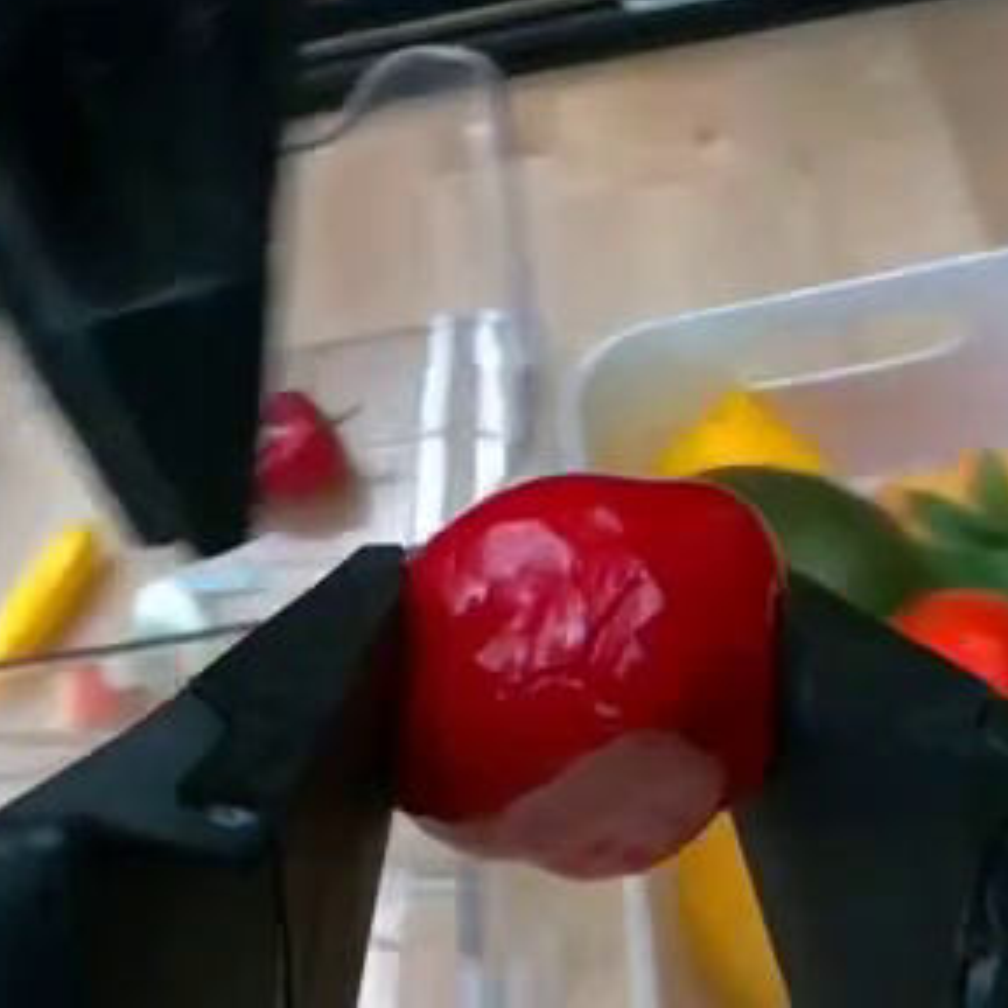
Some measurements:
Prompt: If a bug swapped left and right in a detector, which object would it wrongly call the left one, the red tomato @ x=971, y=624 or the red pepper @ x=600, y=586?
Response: The red tomato

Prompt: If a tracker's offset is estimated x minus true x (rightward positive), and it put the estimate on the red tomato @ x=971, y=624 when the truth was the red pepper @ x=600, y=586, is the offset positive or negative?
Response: Positive

